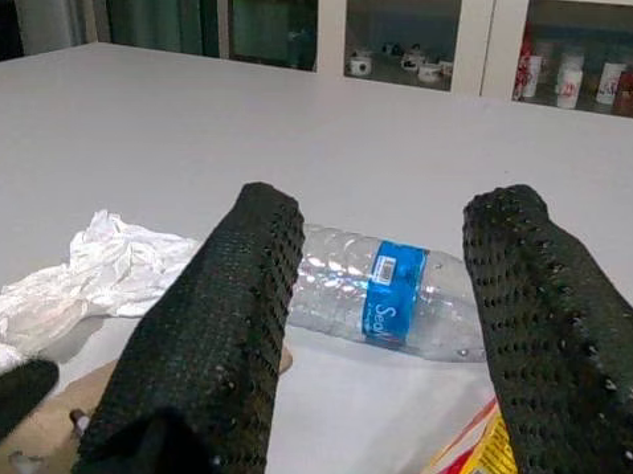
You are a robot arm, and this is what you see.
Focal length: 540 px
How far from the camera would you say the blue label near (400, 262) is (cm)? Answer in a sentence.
Seen from the camera, the blue label near (400, 262) lies at a depth of 26.5 cm.

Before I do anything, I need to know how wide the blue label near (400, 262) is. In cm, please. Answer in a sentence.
Measured across, the blue label near (400, 262) comes to 2.4 cm.

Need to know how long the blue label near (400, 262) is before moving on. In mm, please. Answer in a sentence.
The longest measurement of the blue label near (400, 262) is around 48 mm.

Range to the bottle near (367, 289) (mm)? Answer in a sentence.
The bottle near (367, 289) appears at a camera distance of 261 mm.

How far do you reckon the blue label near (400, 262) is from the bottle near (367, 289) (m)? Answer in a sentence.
The blue label near (400, 262) and the bottle near (367, 289) are 0.021 m apart.

